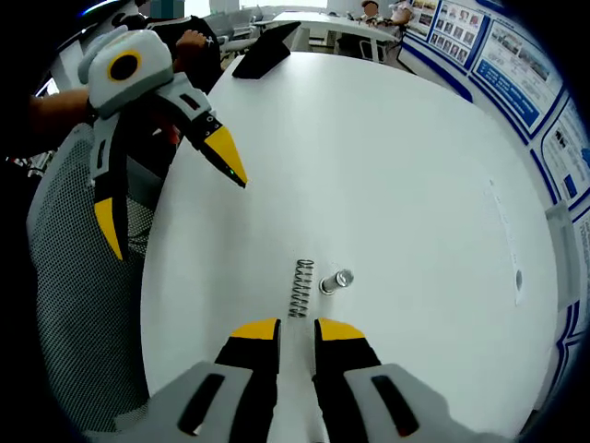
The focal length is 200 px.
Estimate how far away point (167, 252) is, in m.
0.175
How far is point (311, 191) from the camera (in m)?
0.208
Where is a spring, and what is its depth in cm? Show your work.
Pixel: (304, 269)
Endpoints: (297, 317), (306, 259)
Apparent span = sqrt((306 - 297)**2 + (317 - 259)**2) = 59 px
Actual span ~ 5.3 cm
Depth = focal length * actual span / apparent span = 200 * 5.3 / 59 = 18.0 cm
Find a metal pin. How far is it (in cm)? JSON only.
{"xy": [343, 277], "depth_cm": 11.4}
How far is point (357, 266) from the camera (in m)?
0.178
